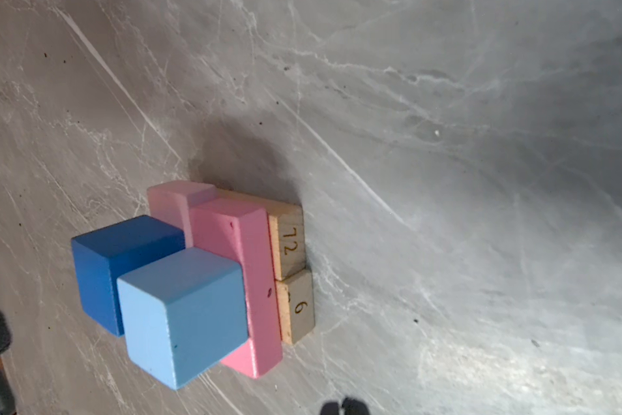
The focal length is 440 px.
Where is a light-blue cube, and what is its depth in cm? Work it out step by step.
Pixel: (182, 297)
Opposite edges: (124, 327), (245, 309)
Size in pixels = sqrt((245 - 124)^2 + (327 - 309)^2) = 122 px
Real size ≈ 4.0 cm
Depth = focal length * real size / size in pixels = 440 * 4.0 / 122 = 14.4 cm
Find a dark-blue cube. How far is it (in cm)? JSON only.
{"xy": [125, 246], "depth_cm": 16.1}
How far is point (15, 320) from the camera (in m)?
0.47
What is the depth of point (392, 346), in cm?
16.0
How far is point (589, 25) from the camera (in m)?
0.10
